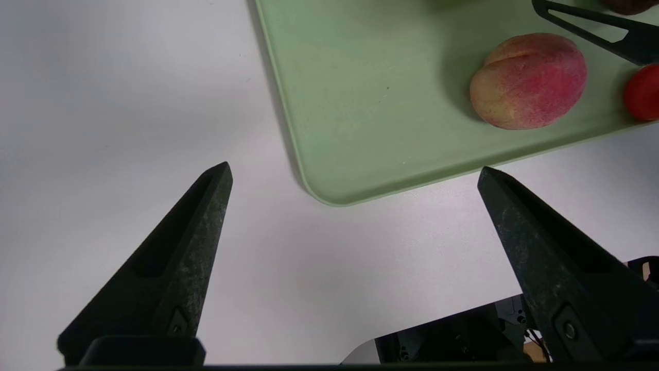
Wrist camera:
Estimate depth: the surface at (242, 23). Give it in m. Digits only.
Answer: 0.258
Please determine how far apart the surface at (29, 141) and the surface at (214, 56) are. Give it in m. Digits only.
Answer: 0.158
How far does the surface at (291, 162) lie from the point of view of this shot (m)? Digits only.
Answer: 0.282
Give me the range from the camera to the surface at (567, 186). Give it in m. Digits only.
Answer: 0.318
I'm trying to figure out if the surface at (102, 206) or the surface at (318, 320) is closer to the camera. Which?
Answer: surface at (102, 206)
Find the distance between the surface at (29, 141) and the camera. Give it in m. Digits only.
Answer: 0.255
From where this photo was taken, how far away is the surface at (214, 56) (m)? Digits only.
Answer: 0.260
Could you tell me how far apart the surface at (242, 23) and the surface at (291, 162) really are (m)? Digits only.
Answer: 0.115
